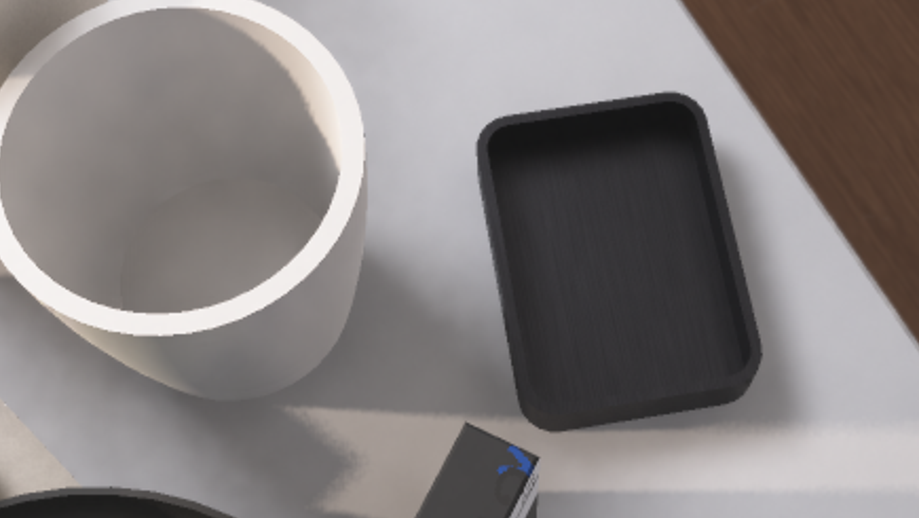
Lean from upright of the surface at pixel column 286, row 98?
7 degrees

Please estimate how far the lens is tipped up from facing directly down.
23 degrees

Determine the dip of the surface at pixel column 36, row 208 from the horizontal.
84 degrees

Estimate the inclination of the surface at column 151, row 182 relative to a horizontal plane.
79 degrees

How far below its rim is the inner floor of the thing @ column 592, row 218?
1.1 cm

